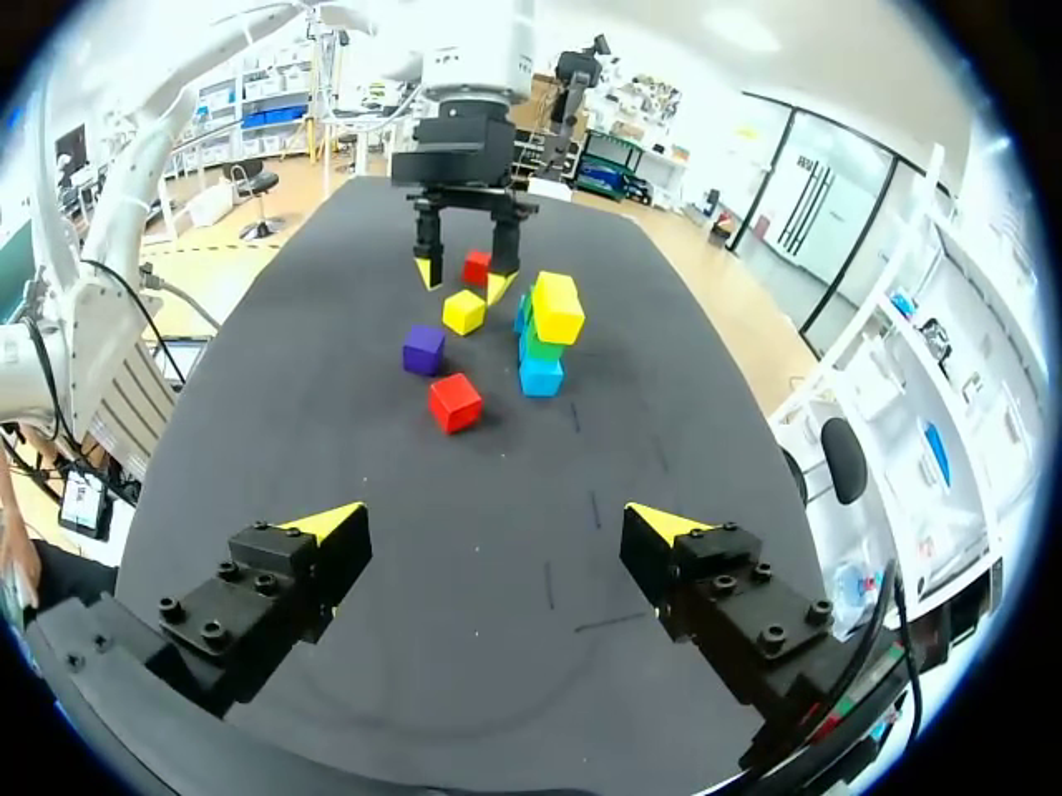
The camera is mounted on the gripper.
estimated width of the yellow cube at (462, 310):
4 centimetres
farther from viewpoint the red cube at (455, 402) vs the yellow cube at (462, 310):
The yellow cube
